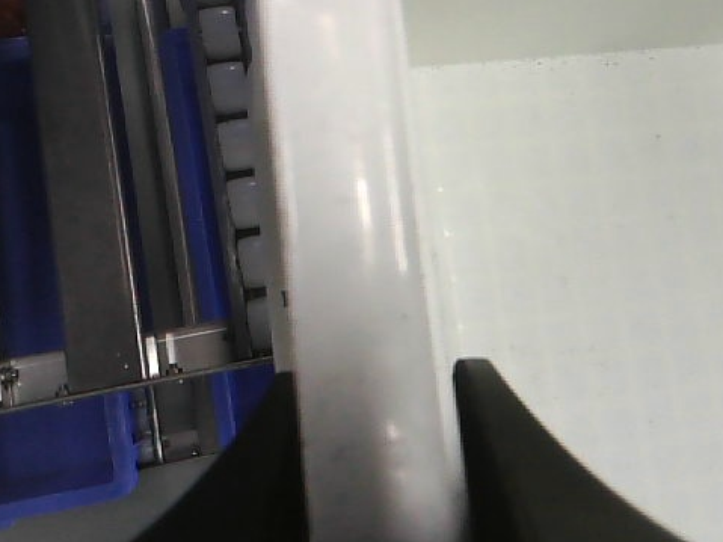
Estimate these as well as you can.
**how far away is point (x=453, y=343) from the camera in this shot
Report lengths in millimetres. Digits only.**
326

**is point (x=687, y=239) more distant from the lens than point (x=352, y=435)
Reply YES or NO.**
YES

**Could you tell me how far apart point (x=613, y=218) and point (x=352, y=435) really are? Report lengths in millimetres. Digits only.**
247

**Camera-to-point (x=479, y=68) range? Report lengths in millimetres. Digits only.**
299

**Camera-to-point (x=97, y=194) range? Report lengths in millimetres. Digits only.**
381

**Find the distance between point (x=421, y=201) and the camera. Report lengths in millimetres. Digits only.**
87

